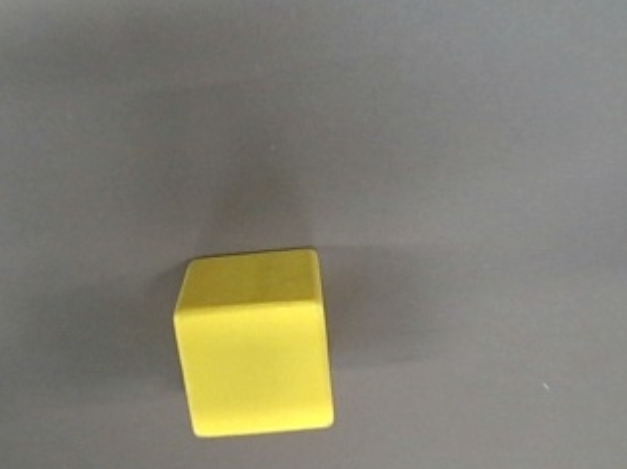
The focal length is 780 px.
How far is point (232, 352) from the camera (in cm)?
26.6
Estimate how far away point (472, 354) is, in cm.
31.5
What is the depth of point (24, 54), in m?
0.274
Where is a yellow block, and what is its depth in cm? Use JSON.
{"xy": [248, 310], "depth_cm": 26.1}
